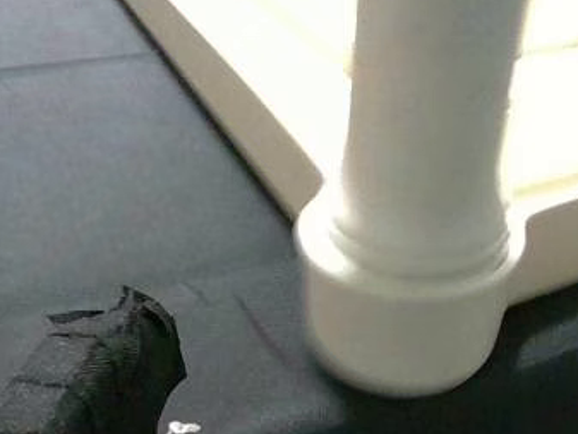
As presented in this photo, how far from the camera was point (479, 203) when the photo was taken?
0.137m

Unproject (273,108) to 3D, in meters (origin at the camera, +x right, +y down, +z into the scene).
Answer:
(-0.004, -0.035, 0.231)

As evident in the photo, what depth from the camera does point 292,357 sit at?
0.171 metres

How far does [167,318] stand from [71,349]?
21mm

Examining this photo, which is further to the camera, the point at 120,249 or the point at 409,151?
the point at 120,249

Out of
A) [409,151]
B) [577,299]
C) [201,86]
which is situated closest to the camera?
[409,151]

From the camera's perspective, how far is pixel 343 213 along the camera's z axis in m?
0.147

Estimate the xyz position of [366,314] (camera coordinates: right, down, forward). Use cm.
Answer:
(1.7, 2.1, 14.8)

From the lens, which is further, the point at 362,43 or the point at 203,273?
the point at 203,273

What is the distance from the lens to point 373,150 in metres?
0.136

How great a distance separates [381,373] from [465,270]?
0.105 feet

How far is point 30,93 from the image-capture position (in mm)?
317

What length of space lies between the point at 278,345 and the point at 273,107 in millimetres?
89

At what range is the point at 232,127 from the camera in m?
0.270

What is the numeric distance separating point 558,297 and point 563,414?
32 mm

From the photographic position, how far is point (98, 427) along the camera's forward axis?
0.245ft

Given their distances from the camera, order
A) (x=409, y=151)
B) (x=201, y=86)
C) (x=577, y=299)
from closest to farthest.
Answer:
(x=409, y=151) → (x=577, y=299) → (x=201, y=86)

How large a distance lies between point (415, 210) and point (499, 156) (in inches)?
0.76

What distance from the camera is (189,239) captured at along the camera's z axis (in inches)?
8.64

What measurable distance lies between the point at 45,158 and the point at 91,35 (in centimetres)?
13.8

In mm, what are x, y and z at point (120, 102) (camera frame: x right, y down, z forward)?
(-71, -49, 310)

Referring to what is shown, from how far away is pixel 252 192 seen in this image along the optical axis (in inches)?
9.53

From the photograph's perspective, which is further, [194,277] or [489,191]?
[194,277]
